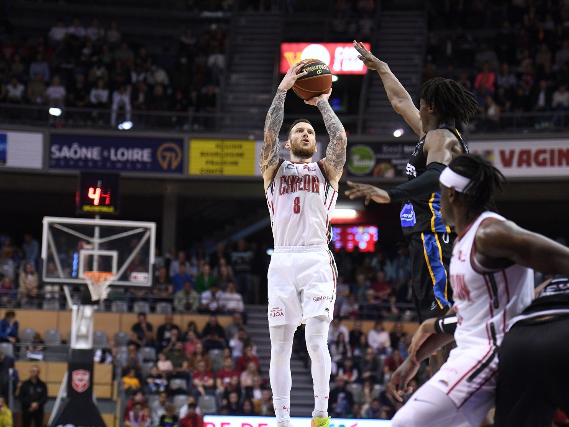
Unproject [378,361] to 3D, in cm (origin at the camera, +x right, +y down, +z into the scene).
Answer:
(203, 318, 1603)

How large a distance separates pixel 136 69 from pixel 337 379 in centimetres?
1271

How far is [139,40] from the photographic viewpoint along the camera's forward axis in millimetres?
27089

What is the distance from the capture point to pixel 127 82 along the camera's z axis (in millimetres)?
22678

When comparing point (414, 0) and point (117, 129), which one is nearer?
point (117, 129)

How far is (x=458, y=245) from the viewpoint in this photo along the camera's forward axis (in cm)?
381

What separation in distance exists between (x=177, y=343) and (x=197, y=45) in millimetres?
12414

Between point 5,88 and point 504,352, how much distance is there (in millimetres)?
20398

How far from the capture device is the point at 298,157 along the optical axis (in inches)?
251

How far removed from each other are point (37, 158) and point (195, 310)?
263 inches

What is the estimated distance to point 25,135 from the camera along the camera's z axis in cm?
2058

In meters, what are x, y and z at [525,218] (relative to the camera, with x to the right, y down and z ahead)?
(8.04, 0.17, 24.82)

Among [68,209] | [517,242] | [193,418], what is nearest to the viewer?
[517,242]

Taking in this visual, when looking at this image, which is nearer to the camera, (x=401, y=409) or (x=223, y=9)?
(x=401, y=409)

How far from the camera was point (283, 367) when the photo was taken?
5.91 metres

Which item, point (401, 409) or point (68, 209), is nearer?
point (401, 409)

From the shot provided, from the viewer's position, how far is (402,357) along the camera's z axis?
16036 millimetres

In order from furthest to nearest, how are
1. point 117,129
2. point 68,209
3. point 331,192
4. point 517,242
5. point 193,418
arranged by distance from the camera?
point 68,209 > point 117,129 > point 193,418 > point 331,192 > point 517,242

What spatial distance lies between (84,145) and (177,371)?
829 cm

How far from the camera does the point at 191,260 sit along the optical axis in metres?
21.2

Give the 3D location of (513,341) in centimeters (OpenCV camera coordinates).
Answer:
(107, 60, 347)

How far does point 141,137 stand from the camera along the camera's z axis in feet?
69.1

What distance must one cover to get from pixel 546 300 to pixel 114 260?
1196cm
